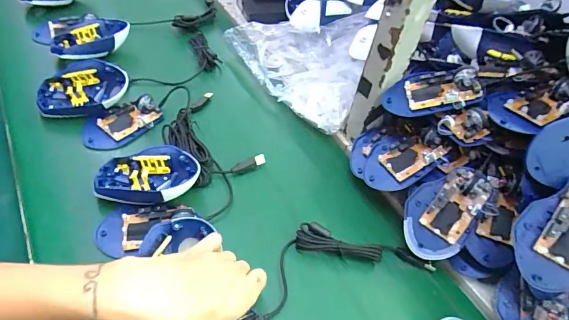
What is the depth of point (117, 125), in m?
0.530
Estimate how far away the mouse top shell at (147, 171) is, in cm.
46.8
